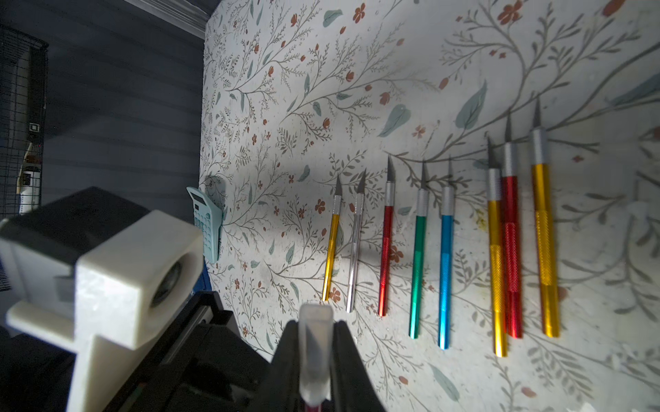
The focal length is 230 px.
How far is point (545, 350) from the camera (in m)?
0.137
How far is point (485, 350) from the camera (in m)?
0.158
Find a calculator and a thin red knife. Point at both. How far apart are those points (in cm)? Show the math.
Calculator: pixel (207, 213), depth ~ 47.1 cm
Thin red knife: pixel (509, 179), depth ~ 14.7 cm
Difference across the image ~ 35.1 cm
Depth difference = 47.1 - 14.7 = 32.4 cm
Total distance = sqrt(difference across the image**2 + depth difference**2) = sqrt(35.1**2 + 32.4**2) = 47.8 cm
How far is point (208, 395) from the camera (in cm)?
10.1
